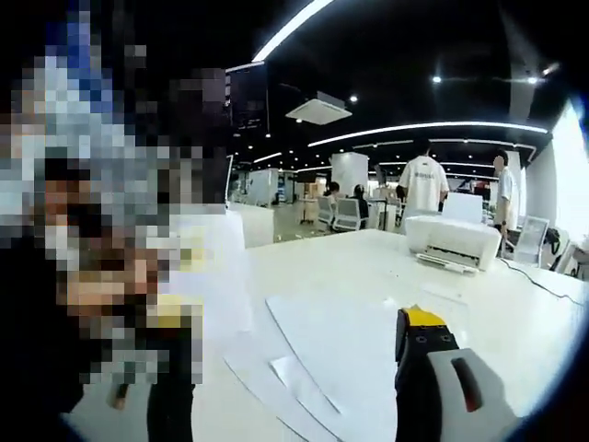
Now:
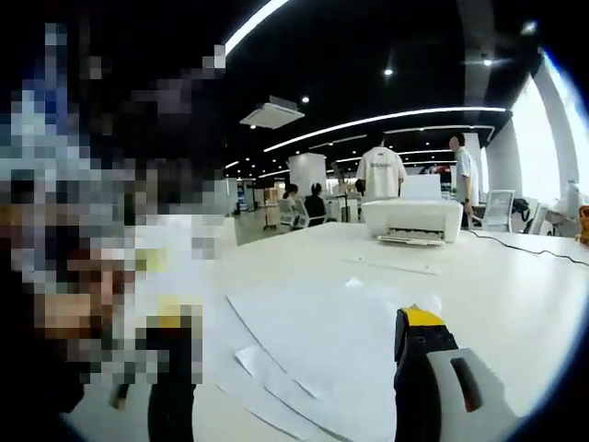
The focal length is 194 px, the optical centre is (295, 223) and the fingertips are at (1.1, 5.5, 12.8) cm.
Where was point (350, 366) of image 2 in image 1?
[375, 387]
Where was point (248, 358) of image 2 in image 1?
[283, 368]
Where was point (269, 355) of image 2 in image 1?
[303, 368]
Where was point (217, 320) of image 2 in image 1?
[254, 324]
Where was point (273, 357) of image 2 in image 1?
[307, 370]
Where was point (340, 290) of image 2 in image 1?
[376, 308]
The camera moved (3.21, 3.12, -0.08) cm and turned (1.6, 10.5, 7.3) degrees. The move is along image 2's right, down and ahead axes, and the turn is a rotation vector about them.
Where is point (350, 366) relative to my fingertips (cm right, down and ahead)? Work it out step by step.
In image 1: (375, 387)
Lens distortion: too large to triangulate
Estimated depth ≈ 17.1 cm
Right of the camera ≈ 6.3 cm
Down from the camera ≈ 16.5 cm
From the fingertips = (right, down, depth) − fingertips = (6.3, 16.5, 17.1) − (1.1, 5.5, 12.8) = (5.2, 11.0, 4.3) cm
Would the fingertips close on that exact spot? no
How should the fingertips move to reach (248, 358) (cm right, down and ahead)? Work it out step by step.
In image 1: (283, 368)
Lens distortion: too large to triangulate
Estimated depth ≈ 19.7 cm
Right of the camera ≈ -5.9 cm
Down from the camera ≈ 17.1 cm
From the fingertips = (right, down, depth) − fingertips = (-5.9, 17.1, 19.7) − (1.1, 5.5, 12.8) = (-7.0, 11.6, 6.9) cm
Would the fingertips close on that exact spot? no
